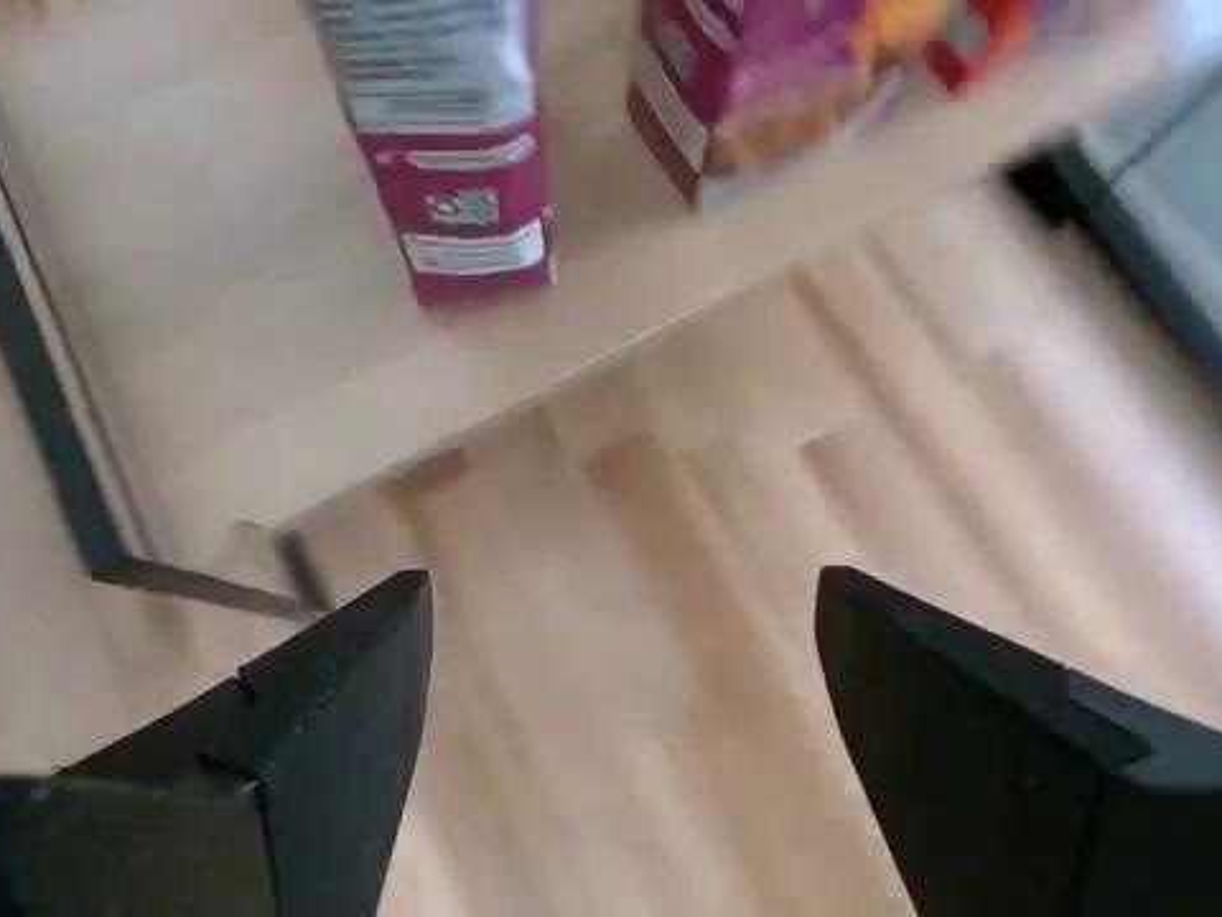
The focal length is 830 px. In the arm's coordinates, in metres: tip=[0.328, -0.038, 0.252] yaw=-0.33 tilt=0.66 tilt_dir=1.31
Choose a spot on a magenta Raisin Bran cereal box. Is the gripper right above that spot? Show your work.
Magenta Raisin Bran cereal box: at (428, 59)
Going straight down, the gripper lands at: (611, 679)
Error right in the picture ≈ -0.034 m
Error up in the picture ≈ 0.099 m
Picture right, in the arm's axes = (cos(yaw), sin(yaw)) = (cos(-0.33), sin(-0.33)) = (0.946, -0.324)
Picture up, in the arm's axes = (-sin(yaw), cos(yaw)) = (0.324, 0.946)
Move = error right × picture right + error up × picture up = -0.034 × (0.946, -0.324) + 0.099 × (0.324, 0.946) = (0.000, 0.105) m
Target = tip + move = (0.328, -0.038) + (0.000, 0.105) = (0.328, 0.067) m
Distance to move = √(0.000² + 0.105²) = 0.105 m
Lined up (within 0.02 m)? 0.105 ≥ 0.02, so no
